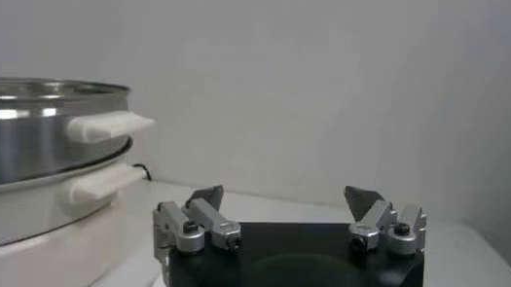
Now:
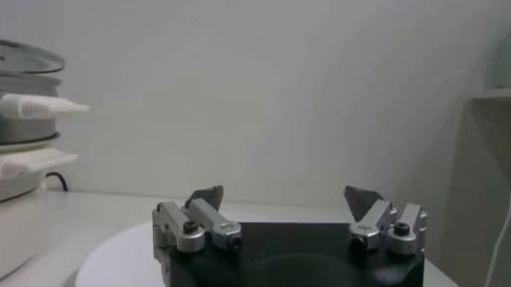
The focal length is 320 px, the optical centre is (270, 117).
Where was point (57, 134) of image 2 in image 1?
[130, 144]
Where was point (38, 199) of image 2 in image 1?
[115, 210]
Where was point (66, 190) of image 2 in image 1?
[150, 179]
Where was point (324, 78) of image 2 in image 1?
[419, 67]
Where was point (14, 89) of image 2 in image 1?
[83, 111]
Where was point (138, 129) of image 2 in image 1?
[213, 124]
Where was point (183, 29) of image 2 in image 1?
[256, 17]
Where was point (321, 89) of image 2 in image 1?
[415, 79]
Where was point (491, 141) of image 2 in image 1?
out of view
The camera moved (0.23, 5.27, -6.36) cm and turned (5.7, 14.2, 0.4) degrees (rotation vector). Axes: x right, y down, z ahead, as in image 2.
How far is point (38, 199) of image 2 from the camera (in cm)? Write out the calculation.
Same point in image 1: (115, 210)
Lens distortion: small
Without the rotation = (115, 210) rotated by (-5.7, -14.2, -0.4) degrees = (-7, 268)
Disparity in y = 268 - 199 = 69 px
Pixels from centre = 268 - 117 = 151 px
Depth = (focal length · move down - pixels from centre · move ahead) / disparity = (320 · 5.27 - 151 · (-6.36)) / 69 = (1686.4 - (-960.36)) / 69 = 2646.76 / 69 = 38.4 cm
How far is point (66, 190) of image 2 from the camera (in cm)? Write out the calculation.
Same point in image 1: (150, 179)
Lens distortion: small
Without the rotation = (150, 179) rotated by (-5.7, -14.2, -0.4) degrees = (43, 226)
Disparity in y = 226 - 190 = 36 px
Pixels from centre = 226 - 117 = 109 px
Depth = (focal length · move down - pixels from centre · move ahead) / disparity = (320 · 5.27 - 109 · (-6.36)) / 36 = (1686.4 - (-693.24)) / 36 = 2379.64 / 36 = 66.1 cm
